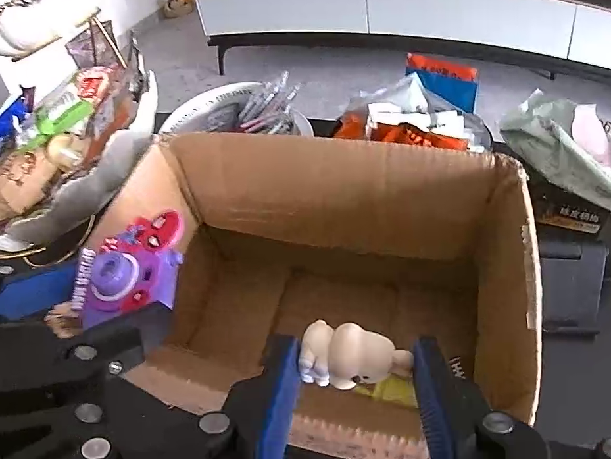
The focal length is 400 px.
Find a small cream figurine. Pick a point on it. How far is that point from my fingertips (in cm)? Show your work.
Where the fingertips would meet: pixel (360, 349), depth: about 12.9 cm
Small cream figurine: pixel (342, 356), depth: about 11.4 cm
Forward = object depth - fingertip depth = 11.4 - 12.9 = -1.5 cm
Right of the fingertips: about -0.5 cm
Down from the fingertips: about -0.2 cm
Straight-line distance = sqrt(forward^2 + right^2 + down^2) = sqrt((-1.5)^2 + (-0.5)^2 + (-0.2)^2) = 1.6 cm
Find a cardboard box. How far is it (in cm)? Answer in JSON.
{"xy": [401, 240], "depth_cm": 24.8}
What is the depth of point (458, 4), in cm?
103.7
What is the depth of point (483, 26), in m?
1.07
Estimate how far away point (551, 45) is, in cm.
103.5
